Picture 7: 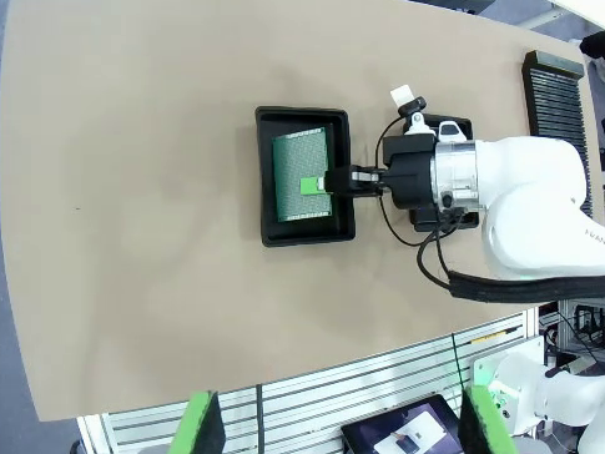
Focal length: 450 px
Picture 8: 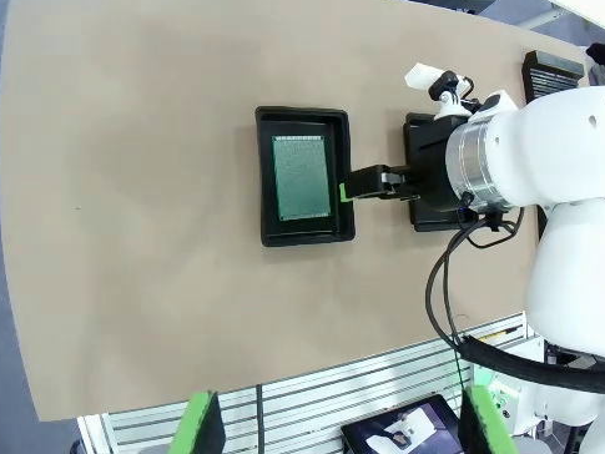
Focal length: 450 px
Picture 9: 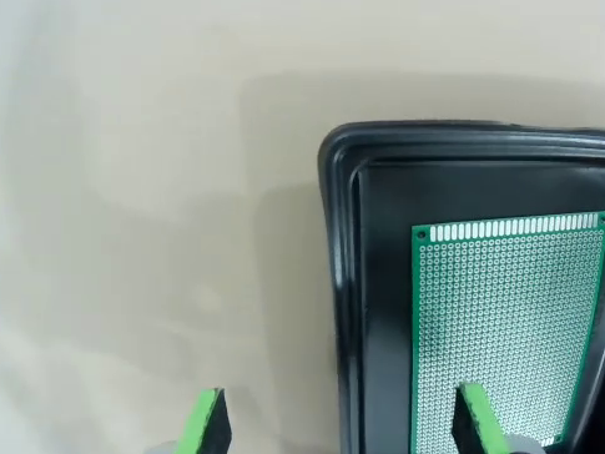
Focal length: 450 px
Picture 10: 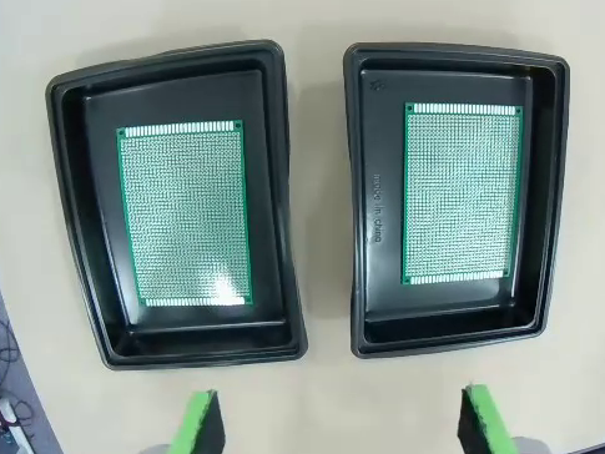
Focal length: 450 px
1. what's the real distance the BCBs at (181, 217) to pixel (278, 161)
3.1 inches
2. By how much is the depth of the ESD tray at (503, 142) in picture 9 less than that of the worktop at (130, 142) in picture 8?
17.8 inches
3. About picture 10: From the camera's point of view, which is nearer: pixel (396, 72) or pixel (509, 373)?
pixel (396, 72)
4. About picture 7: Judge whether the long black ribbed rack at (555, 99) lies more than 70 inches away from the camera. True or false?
false
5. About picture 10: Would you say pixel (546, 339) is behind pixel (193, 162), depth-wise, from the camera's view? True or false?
true
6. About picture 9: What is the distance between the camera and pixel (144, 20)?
4.9 inches
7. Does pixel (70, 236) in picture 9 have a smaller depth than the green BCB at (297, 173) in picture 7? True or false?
true
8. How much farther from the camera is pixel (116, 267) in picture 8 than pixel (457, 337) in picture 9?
15.5 inches
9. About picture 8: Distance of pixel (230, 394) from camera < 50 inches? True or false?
true
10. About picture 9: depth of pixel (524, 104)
5.3 inches
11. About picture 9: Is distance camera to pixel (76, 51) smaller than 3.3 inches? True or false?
false
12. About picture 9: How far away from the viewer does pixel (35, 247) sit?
5.9 inches
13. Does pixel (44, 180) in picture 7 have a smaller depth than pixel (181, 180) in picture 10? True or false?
false
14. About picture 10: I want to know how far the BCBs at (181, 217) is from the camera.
10.9 inches
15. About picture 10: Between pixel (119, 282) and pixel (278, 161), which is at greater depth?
pixel (119, 282)
